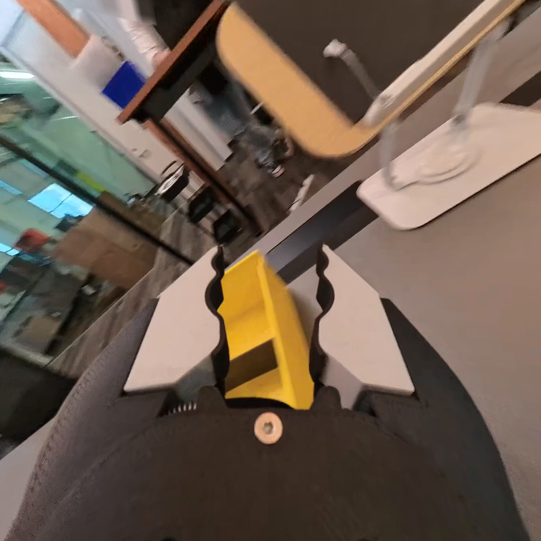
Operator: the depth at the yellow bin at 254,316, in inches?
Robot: 17.0 in
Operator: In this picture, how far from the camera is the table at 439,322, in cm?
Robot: 25.4 cm
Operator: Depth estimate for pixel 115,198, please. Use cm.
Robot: 338.1 cm
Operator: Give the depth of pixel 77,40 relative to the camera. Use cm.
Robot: 166.4 cm
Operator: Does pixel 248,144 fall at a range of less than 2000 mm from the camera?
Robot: No
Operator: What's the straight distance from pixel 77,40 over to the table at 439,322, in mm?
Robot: 2755 mm
